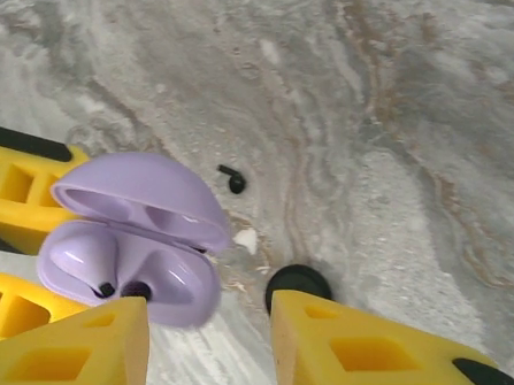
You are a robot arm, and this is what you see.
1. Which sits closer to the frame's left border: the earbud near (85, 258) or the black round disc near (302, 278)?
1) the earbud
2) the black round disc
1
2. Putting the earbud near (85, 258) into the spot the black round disc currently occupies means moving it which way in the image, left or right?
1) left
2) right
2
